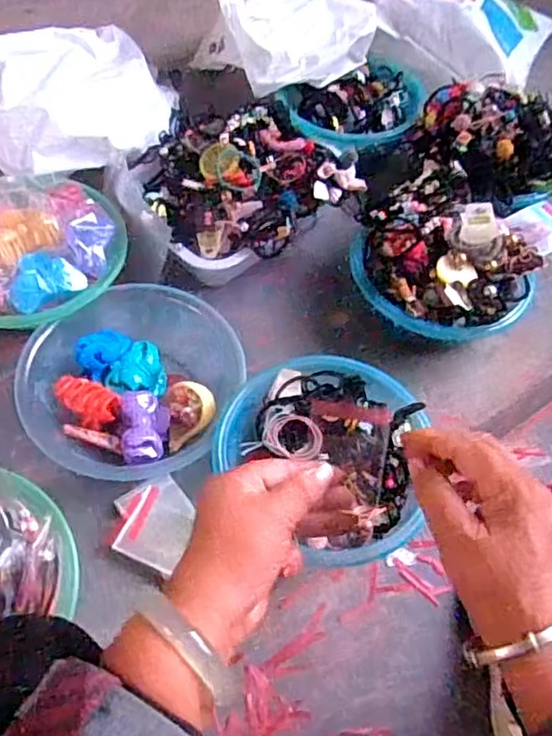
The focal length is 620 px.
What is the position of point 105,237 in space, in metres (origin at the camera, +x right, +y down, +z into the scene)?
(-0.205, -0.156, 0.747)

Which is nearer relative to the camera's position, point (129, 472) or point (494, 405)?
point (129, 472)

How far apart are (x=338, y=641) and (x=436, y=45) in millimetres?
898

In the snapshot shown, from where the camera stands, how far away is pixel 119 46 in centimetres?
96.5

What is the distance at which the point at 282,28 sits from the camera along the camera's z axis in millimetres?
944

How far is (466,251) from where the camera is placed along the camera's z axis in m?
0.745

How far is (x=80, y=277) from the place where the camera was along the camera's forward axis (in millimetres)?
723

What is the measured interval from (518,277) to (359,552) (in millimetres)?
380

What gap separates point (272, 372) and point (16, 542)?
0.305 m

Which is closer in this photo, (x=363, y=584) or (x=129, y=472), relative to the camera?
(x=129, y=472)

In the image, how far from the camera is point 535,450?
3.099 ft

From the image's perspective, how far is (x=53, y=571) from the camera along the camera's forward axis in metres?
0.536

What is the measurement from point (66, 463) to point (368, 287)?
0.399 metres

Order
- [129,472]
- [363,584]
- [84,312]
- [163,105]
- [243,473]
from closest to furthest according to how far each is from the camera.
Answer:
[243,473], [129,472], [84,312], [363,584], [163,105]

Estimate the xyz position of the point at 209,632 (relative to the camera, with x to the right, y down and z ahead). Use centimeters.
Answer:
(-3.3, 13.2, 30.6)

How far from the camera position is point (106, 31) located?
970mm

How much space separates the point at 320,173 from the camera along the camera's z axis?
810mm

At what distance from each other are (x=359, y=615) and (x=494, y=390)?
1.101 feet

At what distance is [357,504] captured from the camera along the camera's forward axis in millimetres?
633

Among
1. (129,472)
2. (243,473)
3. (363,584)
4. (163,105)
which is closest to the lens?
(243,473)

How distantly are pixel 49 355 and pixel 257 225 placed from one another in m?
0.289

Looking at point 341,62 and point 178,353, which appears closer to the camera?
point 178,353

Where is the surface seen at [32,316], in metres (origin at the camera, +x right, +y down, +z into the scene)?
(-0.275, -0.058, 0.701)
